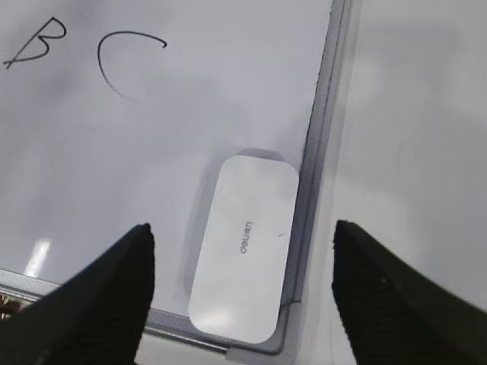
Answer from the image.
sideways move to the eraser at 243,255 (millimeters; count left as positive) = -3
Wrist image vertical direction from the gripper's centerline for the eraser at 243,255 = down
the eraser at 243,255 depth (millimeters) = 259
